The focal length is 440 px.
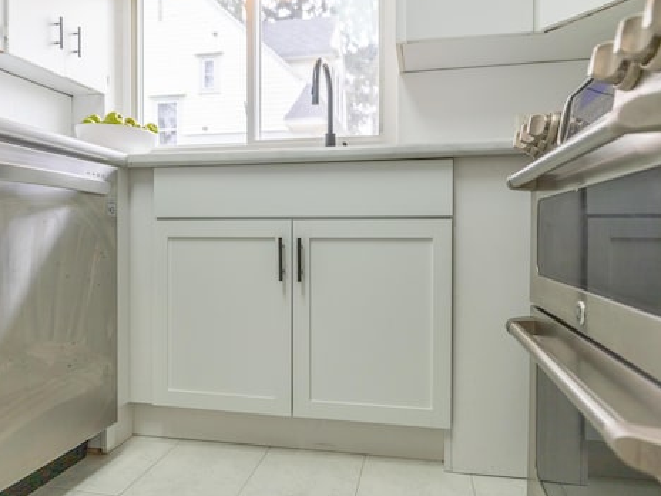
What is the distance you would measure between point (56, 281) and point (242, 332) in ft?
1.81

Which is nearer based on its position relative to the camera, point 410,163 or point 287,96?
point 410,163

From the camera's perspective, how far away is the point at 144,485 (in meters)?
1.26

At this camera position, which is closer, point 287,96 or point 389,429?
point 389,429

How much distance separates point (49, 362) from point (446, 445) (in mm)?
1148

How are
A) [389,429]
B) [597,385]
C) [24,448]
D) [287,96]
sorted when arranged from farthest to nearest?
[287,96], [389,429], [24,448], [597,385]

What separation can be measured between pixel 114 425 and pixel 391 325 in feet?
3.20

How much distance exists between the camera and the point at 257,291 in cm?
143

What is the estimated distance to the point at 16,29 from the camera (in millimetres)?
1536

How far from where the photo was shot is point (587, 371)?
637mm

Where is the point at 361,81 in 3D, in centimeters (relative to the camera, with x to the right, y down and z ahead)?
(13, -71, 190)

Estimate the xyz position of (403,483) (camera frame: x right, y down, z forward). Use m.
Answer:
(0.21, 0.67, 1.27)

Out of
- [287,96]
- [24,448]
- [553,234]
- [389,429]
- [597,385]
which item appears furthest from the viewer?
[287,96]

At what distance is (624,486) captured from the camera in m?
0.60

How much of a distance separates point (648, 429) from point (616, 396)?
0.31ft

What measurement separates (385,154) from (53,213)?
0.94 meters

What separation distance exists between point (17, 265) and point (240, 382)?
2.34 feet

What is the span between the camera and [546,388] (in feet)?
3.16

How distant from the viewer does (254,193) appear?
142 centimetres

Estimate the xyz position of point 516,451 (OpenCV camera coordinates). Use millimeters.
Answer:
(547, 598, 1311)

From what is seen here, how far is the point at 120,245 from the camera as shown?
148 centimetres

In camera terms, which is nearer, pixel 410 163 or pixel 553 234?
pixel 553 234

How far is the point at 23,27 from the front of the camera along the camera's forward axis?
61.4 inches
